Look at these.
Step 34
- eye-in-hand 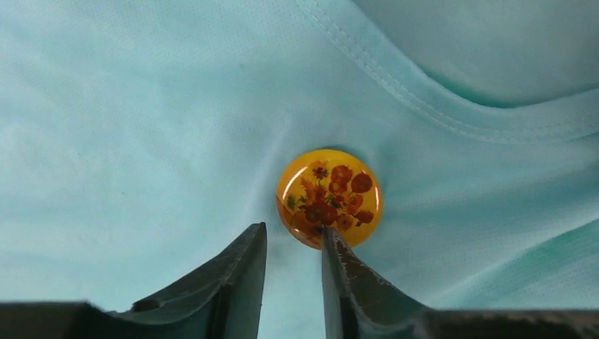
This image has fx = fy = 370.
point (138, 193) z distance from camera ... 18 centimeters.
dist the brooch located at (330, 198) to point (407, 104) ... 5 centimeters.
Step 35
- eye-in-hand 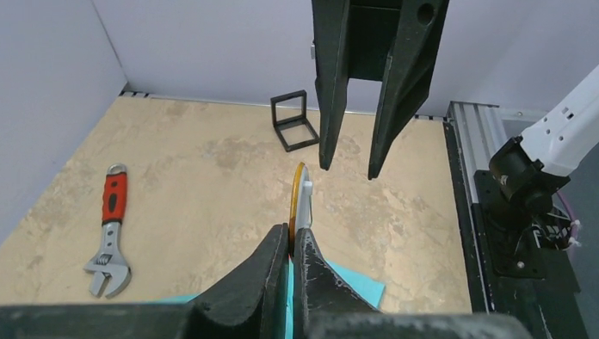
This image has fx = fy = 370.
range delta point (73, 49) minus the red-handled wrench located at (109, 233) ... 13 centimeters.
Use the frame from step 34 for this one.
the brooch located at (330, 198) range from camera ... 15 centimeters.
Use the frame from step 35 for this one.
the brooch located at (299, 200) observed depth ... 15 centimeters.
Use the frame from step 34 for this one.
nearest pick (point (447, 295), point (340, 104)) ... Point (340, 104).
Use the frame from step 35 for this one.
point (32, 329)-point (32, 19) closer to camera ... Point (32, 329).
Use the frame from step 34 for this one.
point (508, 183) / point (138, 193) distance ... 16 centimeters.
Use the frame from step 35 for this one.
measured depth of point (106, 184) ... 64 centimeters.
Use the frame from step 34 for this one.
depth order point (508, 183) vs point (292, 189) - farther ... Point (292, 189).
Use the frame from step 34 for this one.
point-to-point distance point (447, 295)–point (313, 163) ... 8 centimeters.
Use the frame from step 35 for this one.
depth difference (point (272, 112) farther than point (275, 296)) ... 63 centimeters.
